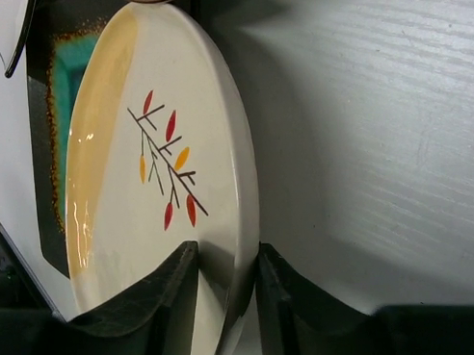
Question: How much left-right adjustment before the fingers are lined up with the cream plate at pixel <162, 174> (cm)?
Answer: Left: 3.2 cm.

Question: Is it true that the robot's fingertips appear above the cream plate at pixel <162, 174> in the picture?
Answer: No.

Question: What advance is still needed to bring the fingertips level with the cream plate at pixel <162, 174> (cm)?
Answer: 5.0 cm.

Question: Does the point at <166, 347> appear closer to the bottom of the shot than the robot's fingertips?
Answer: Yes.

